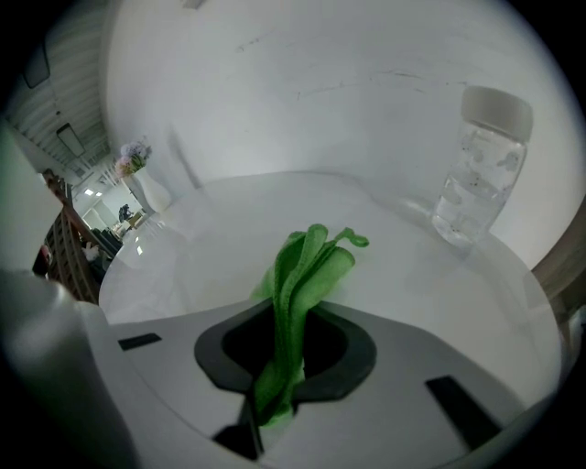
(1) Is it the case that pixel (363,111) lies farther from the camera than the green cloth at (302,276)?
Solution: yes
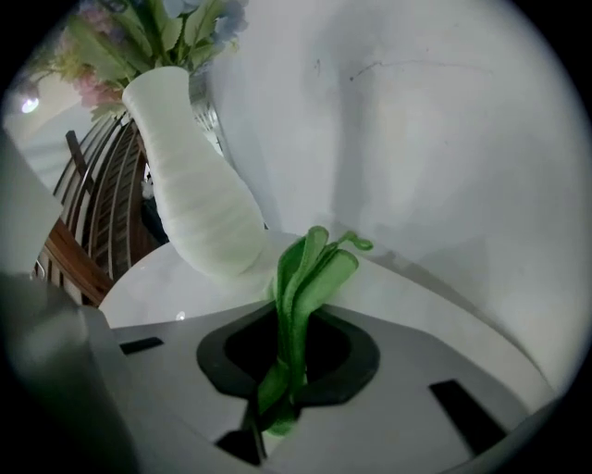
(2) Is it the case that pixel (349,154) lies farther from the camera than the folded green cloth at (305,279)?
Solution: yes
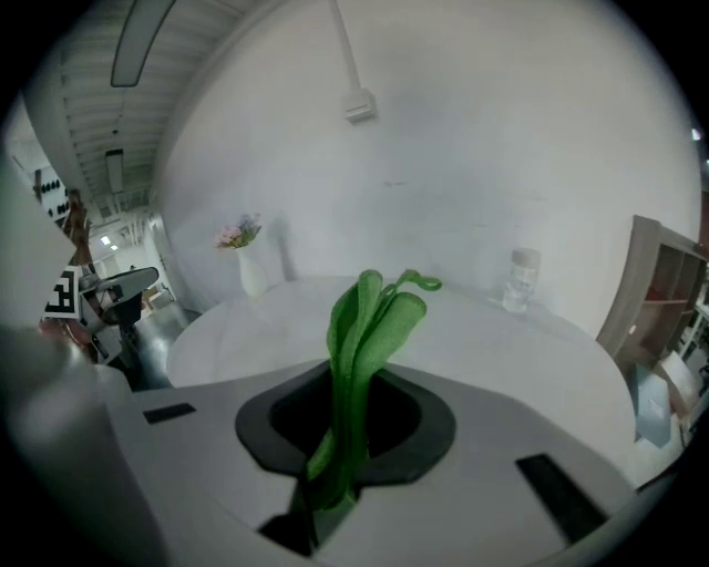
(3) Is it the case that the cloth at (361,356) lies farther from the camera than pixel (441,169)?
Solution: no
